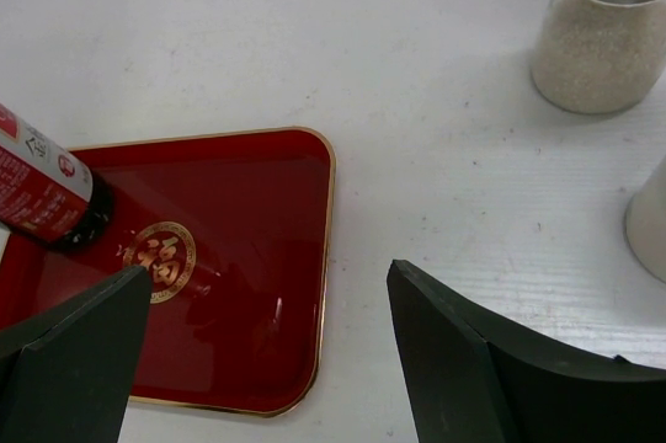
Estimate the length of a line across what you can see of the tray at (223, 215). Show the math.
Actual size ≈ 16.8 cm
Edge pixels: (141, 398), (171, 141)
Apparent size = √((171 − 141)² + (398 − 141)²) = 259 px
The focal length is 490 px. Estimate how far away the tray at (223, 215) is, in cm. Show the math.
Distance from the camera = focal length × actual size ÷ apparent size = 490 × 16.8 ÷ 259 = 31.8 cm
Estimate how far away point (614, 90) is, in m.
0.242
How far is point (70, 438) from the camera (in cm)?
9.5
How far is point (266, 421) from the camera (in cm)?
25.6
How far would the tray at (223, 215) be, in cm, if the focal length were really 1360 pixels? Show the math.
Distance from the camera = focal length × actual size ÷ apparent size = 1360 × 16.8 ÷ 259 = 88.2 cm
